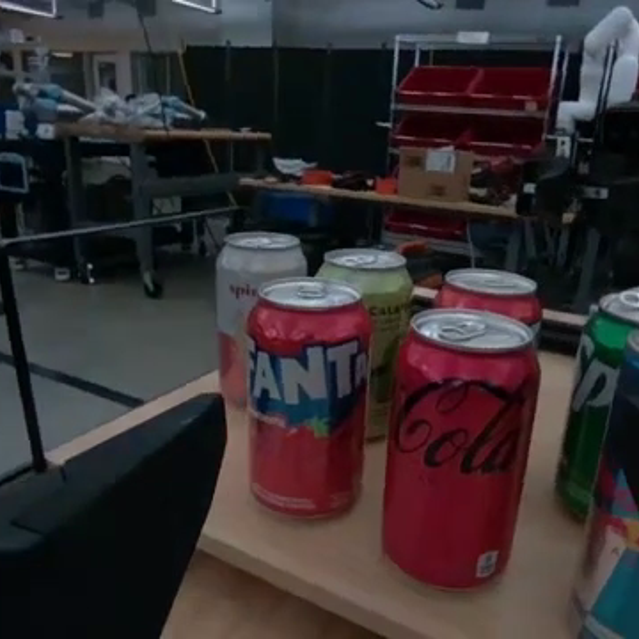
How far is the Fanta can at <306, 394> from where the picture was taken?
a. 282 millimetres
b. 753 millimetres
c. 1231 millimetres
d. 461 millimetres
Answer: a
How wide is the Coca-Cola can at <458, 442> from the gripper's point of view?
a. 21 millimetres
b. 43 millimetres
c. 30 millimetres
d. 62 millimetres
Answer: d
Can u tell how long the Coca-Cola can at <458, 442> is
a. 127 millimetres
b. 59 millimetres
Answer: a
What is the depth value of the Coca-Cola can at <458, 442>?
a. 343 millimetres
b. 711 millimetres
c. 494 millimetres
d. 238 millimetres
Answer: d
